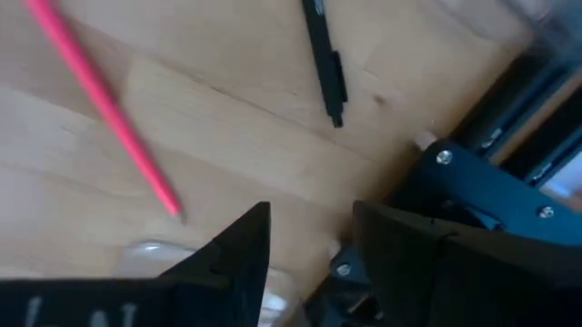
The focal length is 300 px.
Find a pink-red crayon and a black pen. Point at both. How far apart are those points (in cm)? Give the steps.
Pink-red crayon: pixel (105, 104), depth ≈ 15.5 cm
Black pen: pixel (326, 60), depth ≈ 15.4 cm
Gap in the image plane ≈ 12.0 cm
Depth gap = 15.5 − 15.4 = 0.1 cm
Distance = √(gap in the image plane² + depth gap²) = √(12.0² + 0.1²) = 12.0 cm
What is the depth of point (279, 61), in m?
0.156
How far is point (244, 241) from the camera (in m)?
0.071
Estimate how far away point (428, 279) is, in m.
0.064
